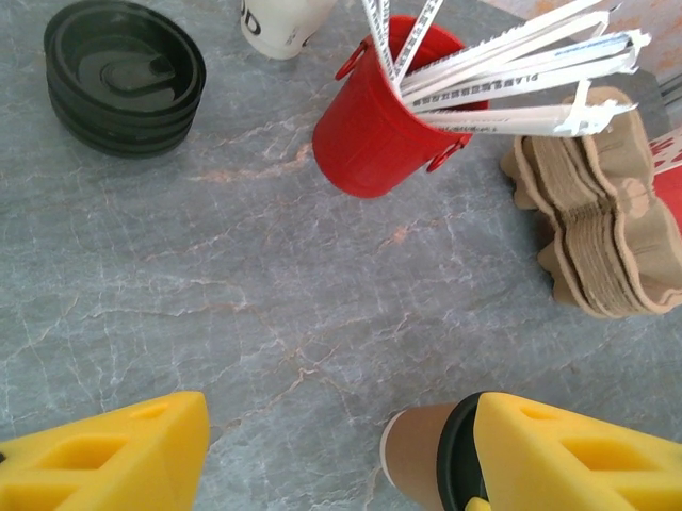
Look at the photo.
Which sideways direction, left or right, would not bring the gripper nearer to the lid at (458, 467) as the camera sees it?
left
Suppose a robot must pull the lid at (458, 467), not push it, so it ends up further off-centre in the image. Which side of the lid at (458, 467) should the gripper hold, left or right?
right
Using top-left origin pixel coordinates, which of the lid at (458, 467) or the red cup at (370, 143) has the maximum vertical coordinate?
the lid
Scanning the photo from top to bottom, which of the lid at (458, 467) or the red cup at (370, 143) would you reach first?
the red cup
